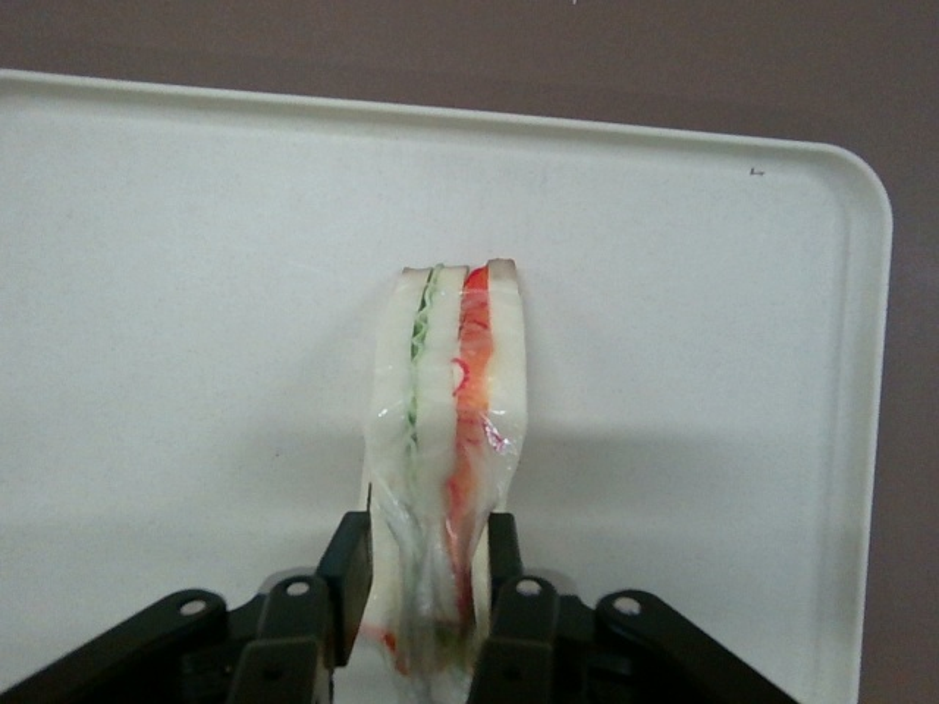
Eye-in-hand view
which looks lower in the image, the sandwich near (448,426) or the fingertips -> The fingertips.
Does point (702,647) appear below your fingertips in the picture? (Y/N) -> Y.
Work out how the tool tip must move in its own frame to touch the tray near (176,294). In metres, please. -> Left: 0.103 m, up: 0.067 m and forward: 0.070 m.
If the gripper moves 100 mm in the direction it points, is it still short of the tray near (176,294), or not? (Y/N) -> N.
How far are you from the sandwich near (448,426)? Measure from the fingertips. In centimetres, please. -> 3.4 cm.
